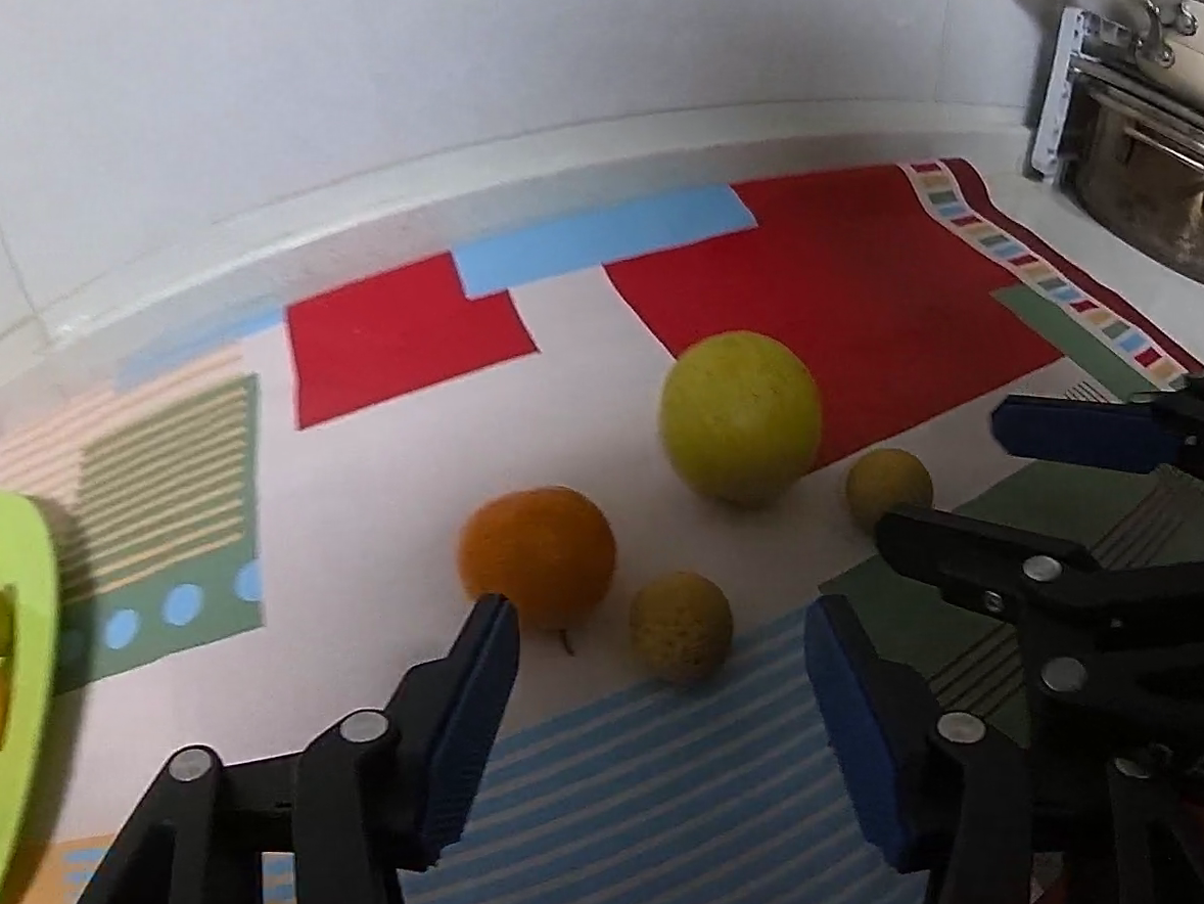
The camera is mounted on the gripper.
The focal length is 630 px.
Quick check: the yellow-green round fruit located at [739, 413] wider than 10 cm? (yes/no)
No

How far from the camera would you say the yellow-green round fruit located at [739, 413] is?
Depth: 16.9 cm.

